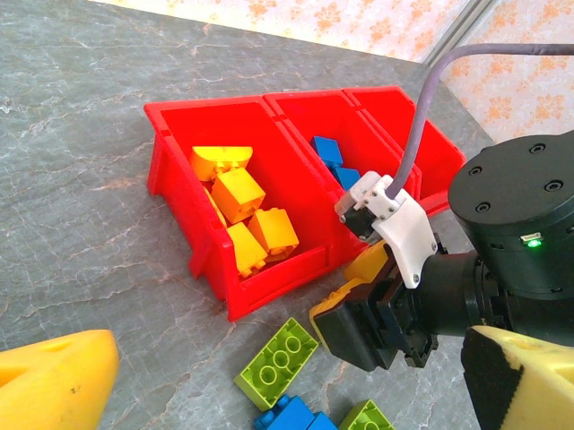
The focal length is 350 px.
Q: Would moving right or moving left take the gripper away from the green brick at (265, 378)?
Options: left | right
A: right
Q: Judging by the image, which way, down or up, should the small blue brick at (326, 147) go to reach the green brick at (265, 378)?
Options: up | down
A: down
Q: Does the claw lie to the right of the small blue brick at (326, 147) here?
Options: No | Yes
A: No
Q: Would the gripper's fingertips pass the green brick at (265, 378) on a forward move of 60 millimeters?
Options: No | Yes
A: No
